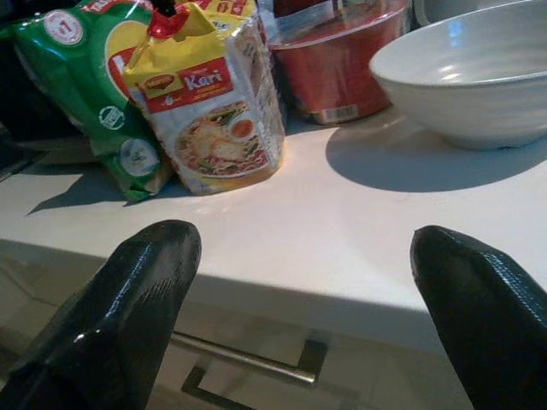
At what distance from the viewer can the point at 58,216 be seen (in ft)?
1.176

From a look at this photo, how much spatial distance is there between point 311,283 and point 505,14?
10.61 inches

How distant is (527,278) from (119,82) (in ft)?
0.983

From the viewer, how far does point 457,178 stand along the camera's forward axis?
0.228 m

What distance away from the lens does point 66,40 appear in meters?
0.258

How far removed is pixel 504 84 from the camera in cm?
17.2

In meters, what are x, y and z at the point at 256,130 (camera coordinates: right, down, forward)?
(-0.015, -0.058, 0.270)

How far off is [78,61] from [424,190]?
0.270 m

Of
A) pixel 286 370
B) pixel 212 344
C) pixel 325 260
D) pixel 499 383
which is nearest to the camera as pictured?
pixel 499 383

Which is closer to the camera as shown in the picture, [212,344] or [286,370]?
[286,370]

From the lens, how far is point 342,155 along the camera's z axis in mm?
297

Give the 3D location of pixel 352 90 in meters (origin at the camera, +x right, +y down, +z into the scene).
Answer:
(0.071, -0.106, 0.320)

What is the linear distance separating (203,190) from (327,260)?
5.66 inches

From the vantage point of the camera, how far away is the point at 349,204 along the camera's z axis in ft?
0.786

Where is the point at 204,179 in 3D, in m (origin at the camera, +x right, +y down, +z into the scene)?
(-0.061, -0.021, 0.295)

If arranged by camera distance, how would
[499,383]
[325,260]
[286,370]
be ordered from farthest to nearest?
[286,370]
[325,260]
[499,383]

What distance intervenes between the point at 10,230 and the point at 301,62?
345 millimetres

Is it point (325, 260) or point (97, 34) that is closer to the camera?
point (325, 260)

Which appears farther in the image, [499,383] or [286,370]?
[286,370]

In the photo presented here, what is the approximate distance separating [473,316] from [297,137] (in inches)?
11.58

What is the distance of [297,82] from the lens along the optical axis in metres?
0.333

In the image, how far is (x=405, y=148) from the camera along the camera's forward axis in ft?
0.908

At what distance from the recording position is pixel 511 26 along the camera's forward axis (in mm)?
275
